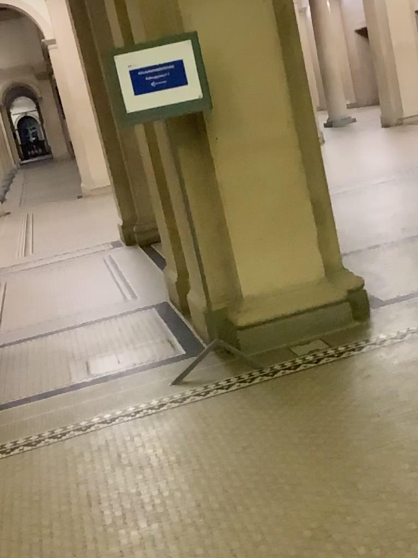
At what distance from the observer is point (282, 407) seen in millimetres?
4086

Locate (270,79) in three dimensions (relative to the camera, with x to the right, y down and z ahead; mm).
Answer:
(347, -1126, 4875)

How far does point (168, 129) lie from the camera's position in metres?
4.92

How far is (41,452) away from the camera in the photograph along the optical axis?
418cm

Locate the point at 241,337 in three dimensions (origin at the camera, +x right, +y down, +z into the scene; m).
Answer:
(0.18, 0.32, 4.80)

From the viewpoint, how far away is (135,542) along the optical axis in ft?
10.2

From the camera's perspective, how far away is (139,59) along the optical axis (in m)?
4.59

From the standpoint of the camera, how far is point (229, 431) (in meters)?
3.93

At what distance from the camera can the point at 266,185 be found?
495cm

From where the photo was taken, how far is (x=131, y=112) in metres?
4.67

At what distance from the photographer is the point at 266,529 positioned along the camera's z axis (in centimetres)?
298

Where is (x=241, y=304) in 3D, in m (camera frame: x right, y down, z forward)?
(0.19, 0.15, 4.95)
